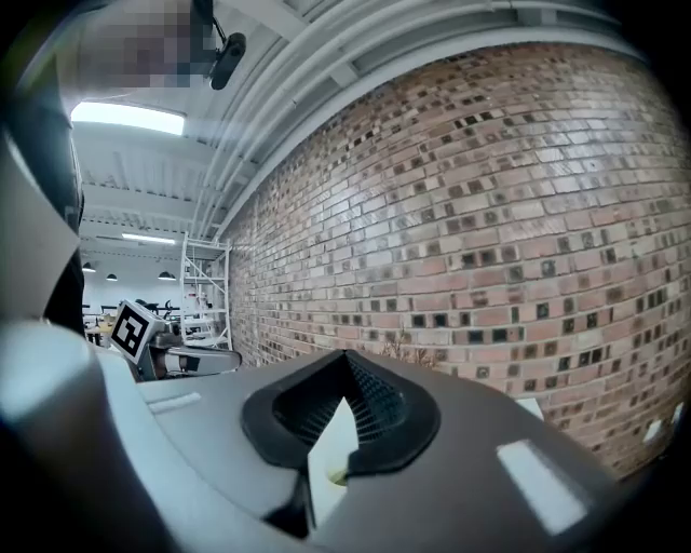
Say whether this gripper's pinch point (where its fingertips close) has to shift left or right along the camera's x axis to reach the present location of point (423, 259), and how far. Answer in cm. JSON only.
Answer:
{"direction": "right", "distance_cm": 27.5}

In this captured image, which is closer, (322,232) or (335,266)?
(335,266)

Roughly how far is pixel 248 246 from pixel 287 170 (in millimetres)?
858

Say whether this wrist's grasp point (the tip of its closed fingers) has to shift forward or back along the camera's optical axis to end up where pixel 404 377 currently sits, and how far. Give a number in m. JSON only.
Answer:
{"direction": "back", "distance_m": 0.040}

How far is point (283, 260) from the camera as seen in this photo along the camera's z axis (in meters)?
1.070

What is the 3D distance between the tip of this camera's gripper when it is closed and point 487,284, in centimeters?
52.7

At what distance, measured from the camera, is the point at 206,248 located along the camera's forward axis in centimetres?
177.8

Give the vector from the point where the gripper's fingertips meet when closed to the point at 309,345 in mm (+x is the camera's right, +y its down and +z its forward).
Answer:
(-205, 358, 763)

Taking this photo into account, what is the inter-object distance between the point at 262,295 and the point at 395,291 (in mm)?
1095

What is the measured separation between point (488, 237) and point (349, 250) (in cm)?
54.0

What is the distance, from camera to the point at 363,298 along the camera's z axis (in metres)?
0.675

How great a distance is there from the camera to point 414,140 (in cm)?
55.3

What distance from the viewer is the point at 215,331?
7.007 feet

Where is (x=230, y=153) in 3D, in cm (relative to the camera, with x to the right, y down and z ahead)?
(-132.9, -136.3, 138.3)

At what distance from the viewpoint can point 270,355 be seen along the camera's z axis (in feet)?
3.776

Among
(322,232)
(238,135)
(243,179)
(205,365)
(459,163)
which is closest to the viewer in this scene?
(205,365)

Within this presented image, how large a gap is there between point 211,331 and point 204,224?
193.4 centimetres

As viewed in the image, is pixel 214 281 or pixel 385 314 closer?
pixel 385 314

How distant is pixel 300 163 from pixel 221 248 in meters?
1.700

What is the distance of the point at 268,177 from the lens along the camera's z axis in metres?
1.380

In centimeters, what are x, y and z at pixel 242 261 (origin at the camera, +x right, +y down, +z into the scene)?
(-115.0, -12.0, 162.1)

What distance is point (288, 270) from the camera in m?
1.025

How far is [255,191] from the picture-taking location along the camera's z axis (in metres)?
1.573

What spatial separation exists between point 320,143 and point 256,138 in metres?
0.708

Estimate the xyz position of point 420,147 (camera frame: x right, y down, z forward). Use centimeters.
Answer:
(30.3, -51.4, 53.7)

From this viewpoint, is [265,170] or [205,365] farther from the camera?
[265,170]

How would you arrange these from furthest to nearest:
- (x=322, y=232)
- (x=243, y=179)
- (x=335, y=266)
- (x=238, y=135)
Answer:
1. (x=243, y=179)
2. (x=238, y=135)
3. (x=322, y=232)
4. (x=335, y=266)
